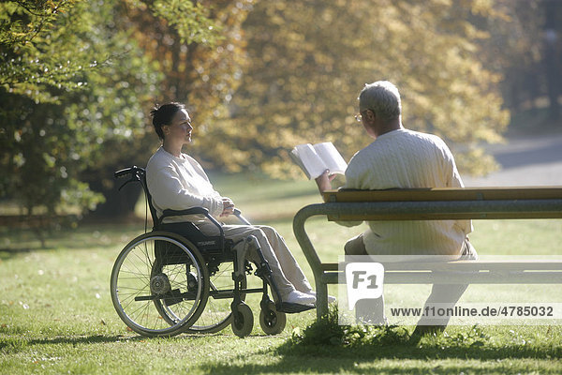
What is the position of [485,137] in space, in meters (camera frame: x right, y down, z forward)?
(4.86, -1.19, 39.81)

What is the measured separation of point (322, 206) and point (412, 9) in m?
31.0

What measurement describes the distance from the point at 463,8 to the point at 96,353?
3255 cm

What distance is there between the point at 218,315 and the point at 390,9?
83.0 ft

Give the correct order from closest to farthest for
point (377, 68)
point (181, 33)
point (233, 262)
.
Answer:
1. point (233, 262)
2. point (181, 33)
3. point (377, 68)

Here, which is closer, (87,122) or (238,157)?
(87,122)

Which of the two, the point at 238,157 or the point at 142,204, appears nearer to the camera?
the point at 238,157

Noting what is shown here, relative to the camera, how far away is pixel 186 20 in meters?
15.3

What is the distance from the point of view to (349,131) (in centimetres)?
3781

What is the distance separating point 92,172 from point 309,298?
96.4 feet

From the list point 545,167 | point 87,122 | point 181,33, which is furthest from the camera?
point 545,167

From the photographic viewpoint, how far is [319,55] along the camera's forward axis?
38.1m

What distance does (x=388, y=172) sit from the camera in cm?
956

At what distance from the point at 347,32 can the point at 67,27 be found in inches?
806

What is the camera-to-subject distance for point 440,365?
27.9ft

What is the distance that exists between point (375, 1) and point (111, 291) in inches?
1043

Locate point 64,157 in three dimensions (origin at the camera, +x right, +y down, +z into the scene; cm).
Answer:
(-373, -52, 2881)

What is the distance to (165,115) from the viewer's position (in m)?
12.0

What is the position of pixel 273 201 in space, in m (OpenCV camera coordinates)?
(-0.23, 0.44, 53.91)

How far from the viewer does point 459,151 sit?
4181 cm

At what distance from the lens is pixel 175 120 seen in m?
12.0

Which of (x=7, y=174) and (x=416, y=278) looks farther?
(x=7, y=174)

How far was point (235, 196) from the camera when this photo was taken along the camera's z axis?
199 ft
